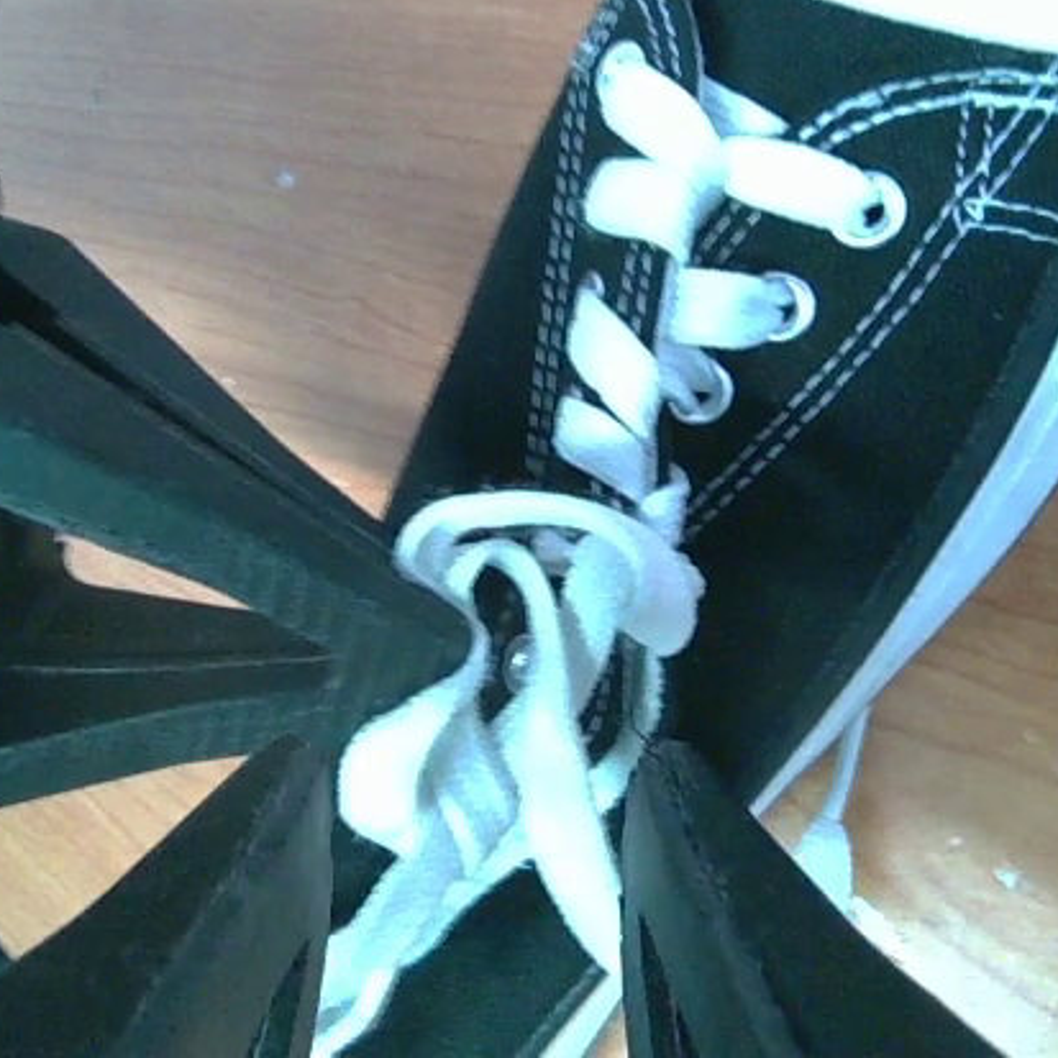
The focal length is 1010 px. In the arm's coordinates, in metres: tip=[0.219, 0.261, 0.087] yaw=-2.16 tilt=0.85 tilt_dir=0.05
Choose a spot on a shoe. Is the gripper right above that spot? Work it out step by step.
Shoe: pixel (846, 231)
Where the gripper would land: (602, 774)
Offset right in the picture ~ 0.026 m
Offset up in the picture ~ 0.067 m
Picture right, in the arm's axes = (cos(yaw), sin(yaw)) = (cos(-2.16), sin(-2.16)) = (-0.556, -0.831)
Picture up, in the arm's axes = (-sin(yaw), cos(yaw)) = (0.831, -0.556)
Move = offset right * picture right + offset up * picture up = 0.026 * (-0.556, -0.831) + 0.067 * (0.831, -0.556) = (0.041, -0.059) m
Target = tip + move = (0.219, 0.261) + (0.041, -0.059) = (0.260, 0.202) m
Distance to move = sqrt(0.041**2 + (-0.059)**2) = 0.072 m
Lined up (within 0.02 m)? 0.072 >= 0.02, so no
